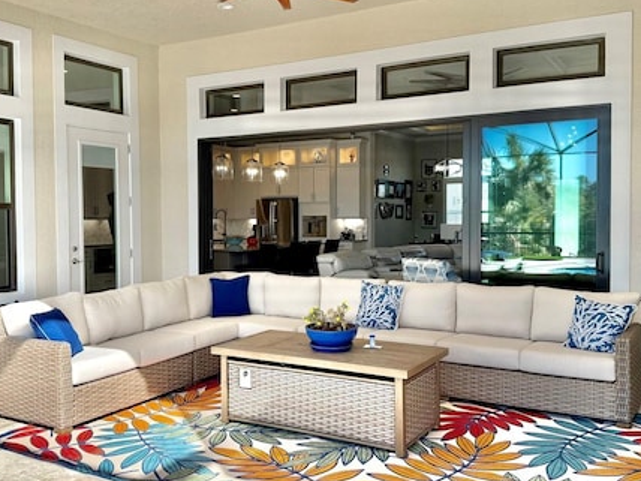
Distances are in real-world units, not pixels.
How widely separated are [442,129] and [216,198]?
14.2 ft

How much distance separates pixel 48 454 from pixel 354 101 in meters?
4.51

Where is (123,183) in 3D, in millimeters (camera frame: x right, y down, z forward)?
(-2270, -657, 7723)

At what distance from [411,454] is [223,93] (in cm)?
521

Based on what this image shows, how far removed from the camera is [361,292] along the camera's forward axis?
19.3ft

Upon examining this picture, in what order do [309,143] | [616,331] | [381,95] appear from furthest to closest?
[309,143] > [381,95] > [616,331]

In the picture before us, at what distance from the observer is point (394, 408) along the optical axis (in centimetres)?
399

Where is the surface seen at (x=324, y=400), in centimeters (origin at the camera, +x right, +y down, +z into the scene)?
(2, 99, 422)

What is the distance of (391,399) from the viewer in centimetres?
401

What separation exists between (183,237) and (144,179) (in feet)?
2.75

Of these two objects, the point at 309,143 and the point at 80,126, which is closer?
the point at 80,126

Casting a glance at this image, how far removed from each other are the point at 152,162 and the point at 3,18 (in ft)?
7.81

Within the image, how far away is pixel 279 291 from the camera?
21.0 feet

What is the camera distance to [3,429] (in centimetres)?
436

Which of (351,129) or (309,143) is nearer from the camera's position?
(351,129)

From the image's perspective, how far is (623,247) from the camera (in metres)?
5.71

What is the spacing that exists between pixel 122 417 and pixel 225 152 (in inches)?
323

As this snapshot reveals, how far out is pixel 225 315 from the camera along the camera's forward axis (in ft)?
20.7

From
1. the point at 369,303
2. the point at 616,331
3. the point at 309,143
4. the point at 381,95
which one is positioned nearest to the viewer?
the point at 616,331

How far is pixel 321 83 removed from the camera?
23.8 ft

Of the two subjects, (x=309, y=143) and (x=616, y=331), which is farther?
(x=309, y=143)

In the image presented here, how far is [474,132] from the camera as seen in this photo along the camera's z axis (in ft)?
20.9

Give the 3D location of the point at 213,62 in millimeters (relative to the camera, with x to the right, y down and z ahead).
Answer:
(-1246, -2072, 7820)
